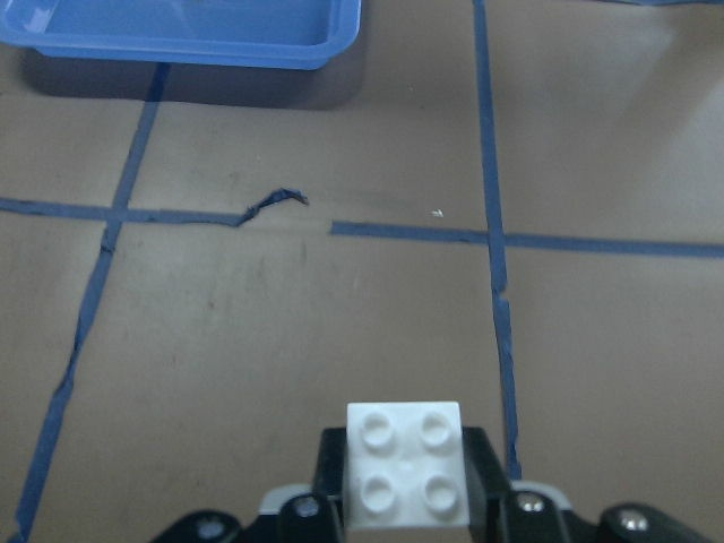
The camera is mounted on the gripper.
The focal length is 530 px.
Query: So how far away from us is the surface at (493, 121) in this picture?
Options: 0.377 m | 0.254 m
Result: 0.377 m
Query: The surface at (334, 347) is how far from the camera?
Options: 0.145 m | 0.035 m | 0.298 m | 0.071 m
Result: 0.298 m
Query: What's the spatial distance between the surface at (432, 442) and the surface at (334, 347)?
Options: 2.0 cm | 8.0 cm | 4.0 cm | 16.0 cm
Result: 16.0 cm
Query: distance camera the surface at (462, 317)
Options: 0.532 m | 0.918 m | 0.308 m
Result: 0.308 m
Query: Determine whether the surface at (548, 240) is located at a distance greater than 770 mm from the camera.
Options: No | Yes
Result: No
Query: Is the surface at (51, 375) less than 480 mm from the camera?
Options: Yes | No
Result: Yes
